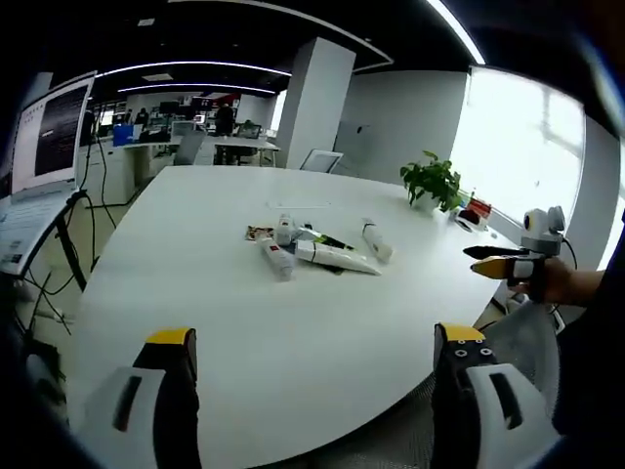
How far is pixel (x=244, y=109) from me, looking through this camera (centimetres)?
Around 524.8 centimetres.
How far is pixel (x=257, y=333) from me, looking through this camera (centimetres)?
Around 24.2 centimetres.
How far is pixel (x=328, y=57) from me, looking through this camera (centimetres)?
Around 224.4 centimetres.
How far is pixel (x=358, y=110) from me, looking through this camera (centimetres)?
Around 331.9 centimetres.
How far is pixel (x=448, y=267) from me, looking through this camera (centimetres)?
Around 53.0 centimetres.
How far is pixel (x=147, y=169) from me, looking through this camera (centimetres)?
Around 175.6 centimetres.
